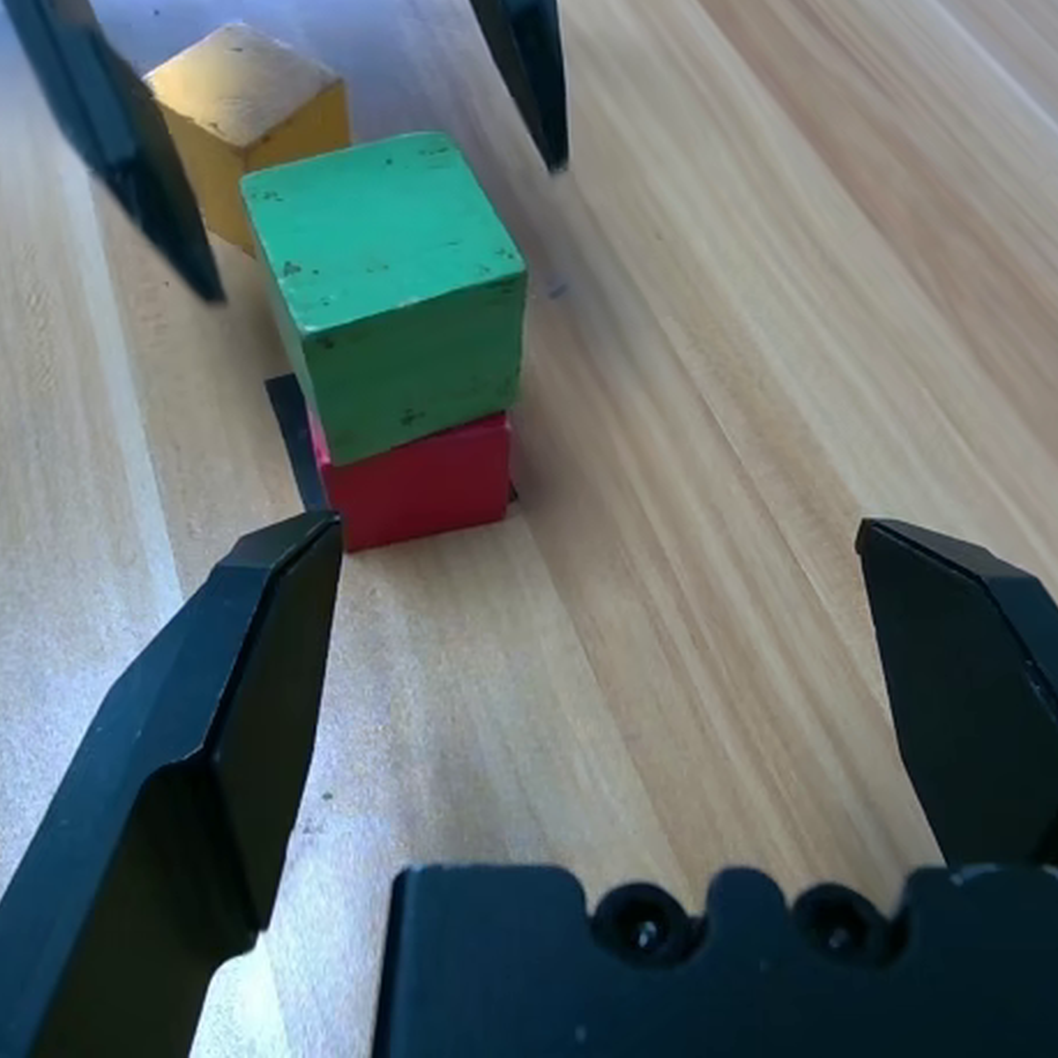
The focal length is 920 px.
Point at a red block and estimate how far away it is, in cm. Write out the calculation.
Position in the image: (414, 481)
Edges: (323, 486), (510, 479)
Apparent span = sqrt((510 - 323)^2 + (486 - 479)^2) = 187 px
Actual span: about 4.1 cm
Distance from the camera = focal length * actual span / apparent span = 920 * 4.1 / 187 = 20.2 cm
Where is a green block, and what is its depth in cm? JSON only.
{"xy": [386, 285], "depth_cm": 14.8}
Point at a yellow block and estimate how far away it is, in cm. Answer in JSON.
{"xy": [248, 123], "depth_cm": 22.5}
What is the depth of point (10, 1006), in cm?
6.0
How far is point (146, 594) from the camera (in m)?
0.202
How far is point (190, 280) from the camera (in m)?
0.176
